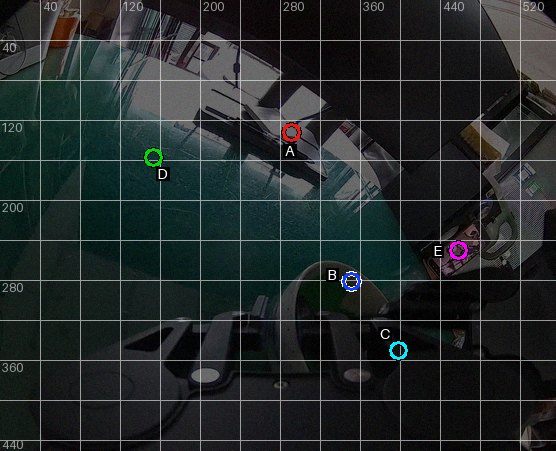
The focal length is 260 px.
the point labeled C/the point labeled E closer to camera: The point labeled C.
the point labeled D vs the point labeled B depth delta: 2.8 centimeters.
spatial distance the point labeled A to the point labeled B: 30.2 centimeters.
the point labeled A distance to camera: 39.6 centimeters.
